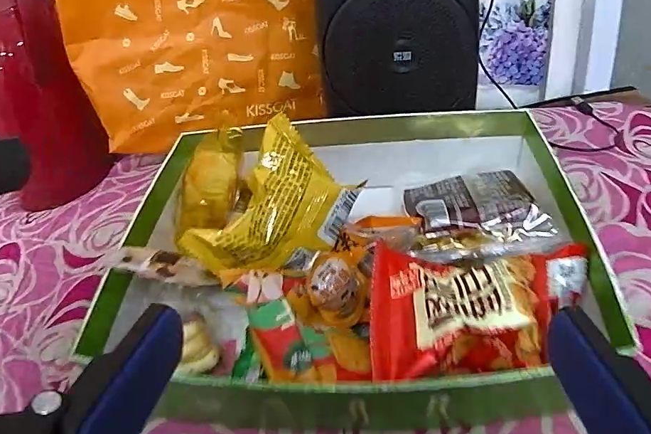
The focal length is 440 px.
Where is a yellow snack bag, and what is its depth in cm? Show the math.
Location: (297, 210)
Edges: (234, 269), (318, 161)
Size in pixels = √((318 − 234)² + (269 − 161)²) = 137 px
Physical size ≈ 7.6 cm
Distance from the camera = focal length × physical size ÷ size in pixels = 440 × 7.6 ÷ 137 = 24.4 cm
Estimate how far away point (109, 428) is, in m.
0.064
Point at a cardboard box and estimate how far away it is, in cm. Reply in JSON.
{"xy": [391, 153], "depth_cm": 34.2}
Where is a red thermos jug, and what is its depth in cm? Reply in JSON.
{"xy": [33, 94], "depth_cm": 35.3}
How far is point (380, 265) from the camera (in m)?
0.224
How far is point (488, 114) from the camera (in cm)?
31.8
